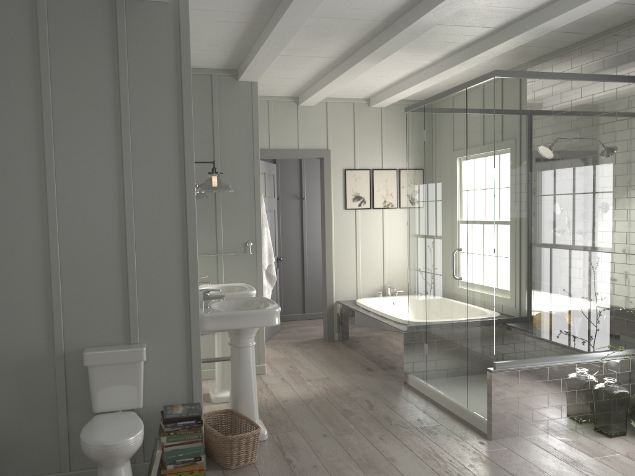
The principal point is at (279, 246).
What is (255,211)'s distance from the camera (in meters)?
5.02

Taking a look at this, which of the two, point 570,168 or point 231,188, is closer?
point 231,188

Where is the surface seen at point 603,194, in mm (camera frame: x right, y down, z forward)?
(2177, -347, 3683)

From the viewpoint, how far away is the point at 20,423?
2.98m

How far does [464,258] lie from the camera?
384 cm

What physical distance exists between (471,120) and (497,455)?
215 cm

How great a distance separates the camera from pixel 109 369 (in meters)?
2.96

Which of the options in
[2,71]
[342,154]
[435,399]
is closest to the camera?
[2,71]

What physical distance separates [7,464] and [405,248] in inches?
187

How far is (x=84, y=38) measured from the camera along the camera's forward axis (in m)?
2.95

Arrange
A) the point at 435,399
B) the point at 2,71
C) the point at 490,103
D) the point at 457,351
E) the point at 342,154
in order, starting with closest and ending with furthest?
the point at 2,71
the point at 490,103
the point at 457,351
the point at 435,399
the point at 342,154

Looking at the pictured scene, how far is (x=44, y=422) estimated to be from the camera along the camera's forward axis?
3.01m

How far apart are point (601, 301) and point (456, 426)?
130cm

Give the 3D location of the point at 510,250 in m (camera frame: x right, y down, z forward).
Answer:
(1.50, 0.03, 3.54)

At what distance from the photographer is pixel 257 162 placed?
4.99 metres

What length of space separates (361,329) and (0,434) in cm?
357

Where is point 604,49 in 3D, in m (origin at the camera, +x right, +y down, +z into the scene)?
(2.42, -1.47, 4.07)

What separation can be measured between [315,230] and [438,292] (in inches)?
138

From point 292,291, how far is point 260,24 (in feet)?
14.5

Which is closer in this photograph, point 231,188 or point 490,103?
point 231,188

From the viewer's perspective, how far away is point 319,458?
3341 millimetres

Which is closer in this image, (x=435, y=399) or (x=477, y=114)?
(x=477, y=114)

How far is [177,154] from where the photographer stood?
3.10 m
